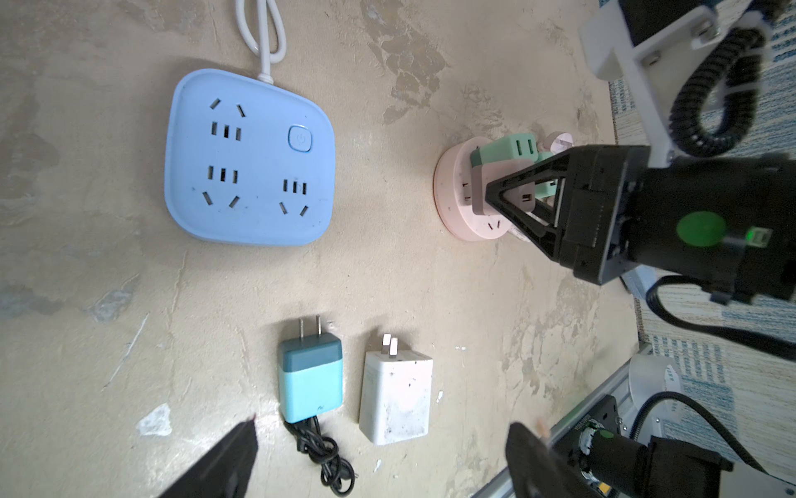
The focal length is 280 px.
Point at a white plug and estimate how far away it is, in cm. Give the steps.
Location: (396, 382)
Edge pixels: (362, 388), (431, 393)
Apparent size = √((431 − 362)² + (393 − 388)²) = 69 px
Actual size ≈ 5.7 cm
Distance from the camera = focal length × actual size / apparent size = 280 × 5.7 / 69 = 23.1 cm
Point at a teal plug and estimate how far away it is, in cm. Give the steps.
Location: (311, 357)
Edge pixels: (279, 370), (342, 368)
Apparent size = √((342 − 279)² + (370 − 368)²) = 63 px
Actual size ≈ 4.2 cm
Distance from the camera = focal length × actual size / apparent size = 280 × 4.2 / 63 = 18.7 cm
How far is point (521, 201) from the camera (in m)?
0.22
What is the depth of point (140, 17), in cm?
15.9
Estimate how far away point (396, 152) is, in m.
0.25
